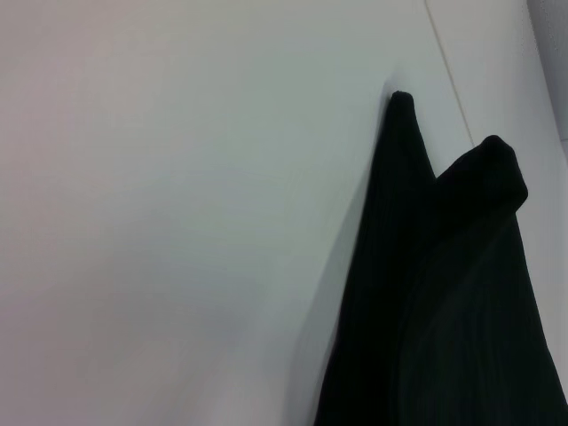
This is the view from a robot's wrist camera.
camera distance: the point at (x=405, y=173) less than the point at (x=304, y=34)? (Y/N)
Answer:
N.
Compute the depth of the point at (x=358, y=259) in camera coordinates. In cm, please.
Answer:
Its depth is about 24.7 centimeters.
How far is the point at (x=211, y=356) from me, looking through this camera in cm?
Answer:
Roughly 15.6 centimeters from the viewpoint.
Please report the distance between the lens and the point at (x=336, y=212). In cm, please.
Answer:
23.3 centimeters from the camera.
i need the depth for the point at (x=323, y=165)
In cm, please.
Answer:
The point at (x=323, y=165) sits about 22.9 centimeters away.
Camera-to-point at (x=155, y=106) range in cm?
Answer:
About 15.2 centimeters.
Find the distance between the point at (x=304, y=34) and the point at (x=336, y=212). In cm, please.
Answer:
It comes to 7.7 centimeters.
